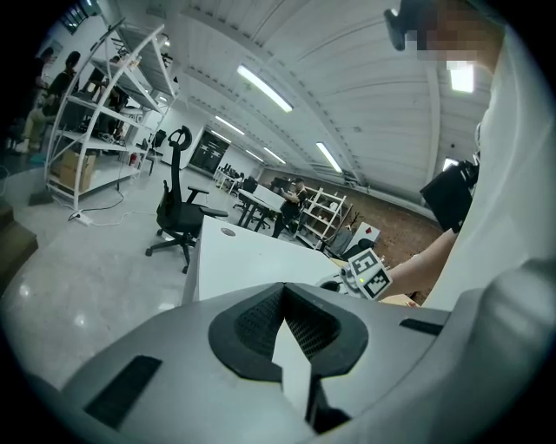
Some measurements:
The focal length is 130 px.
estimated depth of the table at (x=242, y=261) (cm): 34
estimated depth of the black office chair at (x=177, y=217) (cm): 85
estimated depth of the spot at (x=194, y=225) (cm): 98
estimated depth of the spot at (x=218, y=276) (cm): 24
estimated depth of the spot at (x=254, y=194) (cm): 251
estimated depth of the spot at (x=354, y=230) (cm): 379
